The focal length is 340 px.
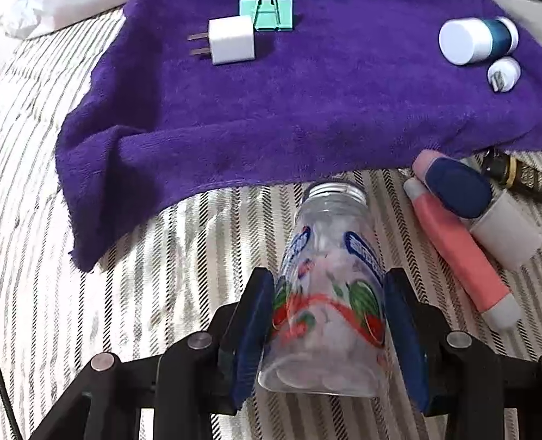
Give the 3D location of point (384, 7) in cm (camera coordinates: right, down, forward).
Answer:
(9.7, -19.5, 24.8)

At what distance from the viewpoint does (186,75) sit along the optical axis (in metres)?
0.203

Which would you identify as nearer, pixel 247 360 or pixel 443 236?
pixel 247 360

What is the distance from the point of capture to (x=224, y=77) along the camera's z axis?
200mm

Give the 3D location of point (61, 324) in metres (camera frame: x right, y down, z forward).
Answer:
(-0.104, 0.052, 0.134)

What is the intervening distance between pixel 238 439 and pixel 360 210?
0.329 feet

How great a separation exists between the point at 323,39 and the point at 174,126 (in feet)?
0.424

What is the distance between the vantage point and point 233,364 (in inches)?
3.00

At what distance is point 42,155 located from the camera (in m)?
0.184

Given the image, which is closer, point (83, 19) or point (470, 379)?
point (470, 379)

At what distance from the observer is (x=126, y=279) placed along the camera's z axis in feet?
0.475

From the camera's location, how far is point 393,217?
155mm

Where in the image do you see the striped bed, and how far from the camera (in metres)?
(61, 303), 0.139 metres

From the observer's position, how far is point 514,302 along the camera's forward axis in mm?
118

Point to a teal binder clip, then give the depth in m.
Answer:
(268, 10), 0.218 m

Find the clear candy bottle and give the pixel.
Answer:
(328, 303)

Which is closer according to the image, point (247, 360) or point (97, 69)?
point (247, 360)

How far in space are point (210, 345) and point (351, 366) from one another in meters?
0.037

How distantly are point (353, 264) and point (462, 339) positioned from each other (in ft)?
0.124

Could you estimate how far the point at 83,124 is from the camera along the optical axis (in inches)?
5.26
